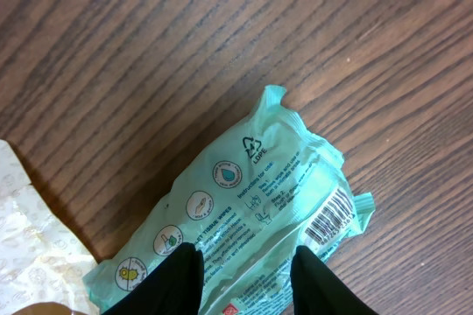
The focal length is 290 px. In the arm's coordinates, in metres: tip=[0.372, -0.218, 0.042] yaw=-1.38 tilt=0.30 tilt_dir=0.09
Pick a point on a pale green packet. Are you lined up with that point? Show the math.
Pale green packet: at (260, 200)
Where the gripper would land: (241, 235)
Offset right in the picture ≈ 0.007 m
Offset up in the picture ≈ 0.014 m
Picture right, in the arm's axes = (cos(yaw), sin(yaw)) = (cos(-1.38), sin(-1.38)) = (0.190, -0.982)
Picture up, in the arm's axes = (-sin(yaw), cos(yaw)) = (0.982, 0.190)
Move = offset right × picture right + offset up × picture up = 0.007 × (0.190, -0.982) + 0.014 × (0.982, 0.190) = (0.015, -0.004) m
Goal = tip + move = (0.372, -0.218) + (0.015, -0.004) = (0.387, -0.222) m
Length of the move = √(0.015² + (-0.004)²) = 0.016 m
Lined up (within 0.02 m)? 0.016 < 0.02, so yes
